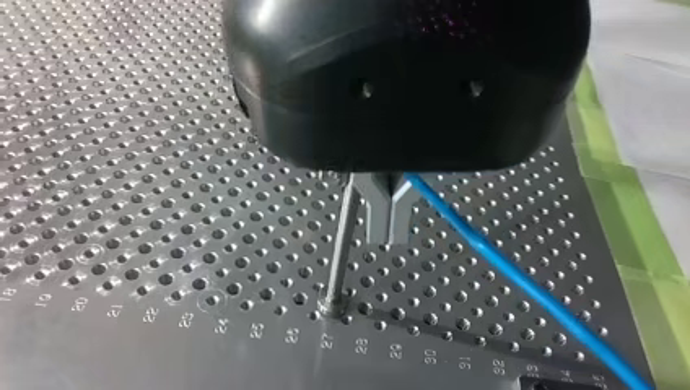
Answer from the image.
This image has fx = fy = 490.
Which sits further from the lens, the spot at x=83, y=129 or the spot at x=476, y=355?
spot at x=83, y=129
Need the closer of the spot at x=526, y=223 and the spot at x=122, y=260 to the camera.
spot at x=122, y=260
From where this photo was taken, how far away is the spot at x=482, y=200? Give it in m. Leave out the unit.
0.378
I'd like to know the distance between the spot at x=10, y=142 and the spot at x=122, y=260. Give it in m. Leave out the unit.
0.145
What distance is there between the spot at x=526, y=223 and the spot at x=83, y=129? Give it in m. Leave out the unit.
0.341
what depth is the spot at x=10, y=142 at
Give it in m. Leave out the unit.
0.358
